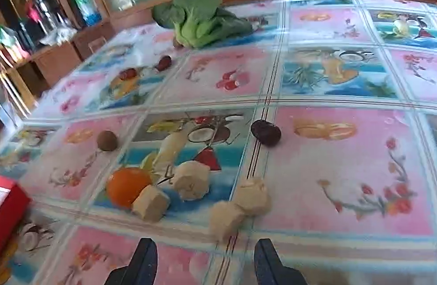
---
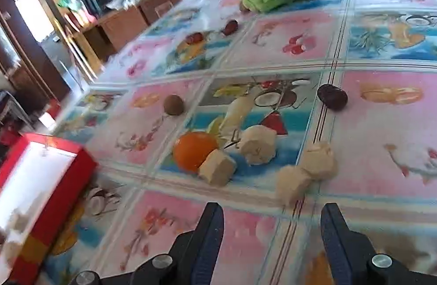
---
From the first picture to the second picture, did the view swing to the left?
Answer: Yes.
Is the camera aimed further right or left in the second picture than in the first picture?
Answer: Left.
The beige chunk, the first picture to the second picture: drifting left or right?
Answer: Right.
